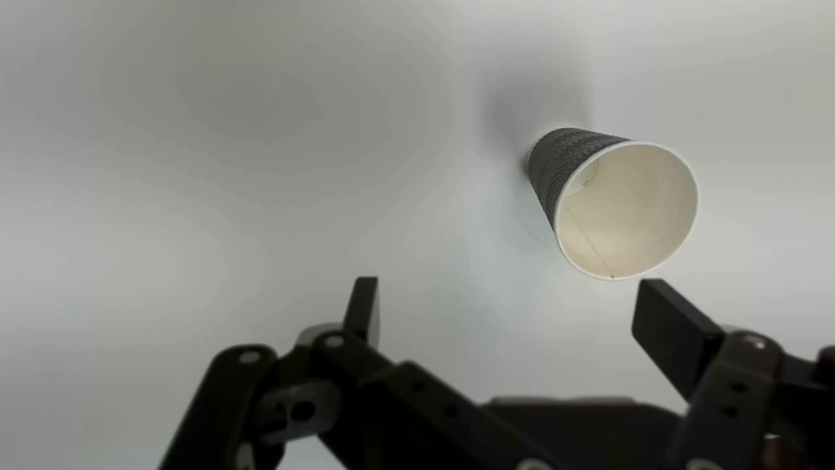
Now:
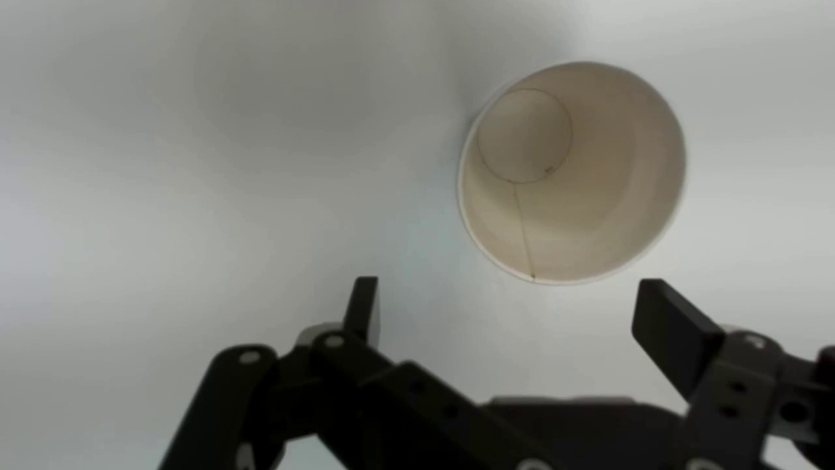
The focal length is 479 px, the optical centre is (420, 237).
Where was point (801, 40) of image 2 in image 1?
[751, 51]
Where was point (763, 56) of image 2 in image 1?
[726, 68]
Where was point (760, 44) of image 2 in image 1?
[723, 60]
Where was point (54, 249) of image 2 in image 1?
[221, 316]
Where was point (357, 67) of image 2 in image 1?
[433, 137]
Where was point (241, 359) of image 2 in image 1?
on the gripper
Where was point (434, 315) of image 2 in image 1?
[517, 301]
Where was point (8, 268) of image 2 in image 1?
[187, 338]
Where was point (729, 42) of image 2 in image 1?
[700, 63]
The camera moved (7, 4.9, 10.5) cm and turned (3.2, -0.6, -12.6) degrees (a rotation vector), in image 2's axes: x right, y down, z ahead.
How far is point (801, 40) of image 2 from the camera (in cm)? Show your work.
In image 1: (751, 51)
Lens distortion: small
Corrected for the turn = (751, 51) rotated by (-3.2, 0.6, 12.6) degrees = (783, 156)
Parallax in y = 156 - 40 = 116 px
Pixels from centre = 156 - 237 = -81 px
Depth = (focal length * move down - pixels from centre * move ahead) / parallax = (479 * 4.9 - (-81) * 10.5) / 116 = (2347.1 - (-850.5)) / 116 = 3197.6 / 116 = 27.6 cm
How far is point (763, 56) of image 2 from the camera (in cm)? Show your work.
In image 1: (726, 68)
Lens distortion: small
Corrected for the turn = (726, 68) rotated by (-3.2, 0.6, 12.6) degrees = (755, 167)
Parallax in y = 167 - 56 = 111 px
Pixels from centre = 167 - 237 = -70 px
Depth = (focal length * move down - pixels from centre * move ahead) / parallax = (479 * 4.9 - (-70) * 10.5) / 111 = (2347.1 - (-735)) / 111 = 3082.1 / 111 = 27.8 cm
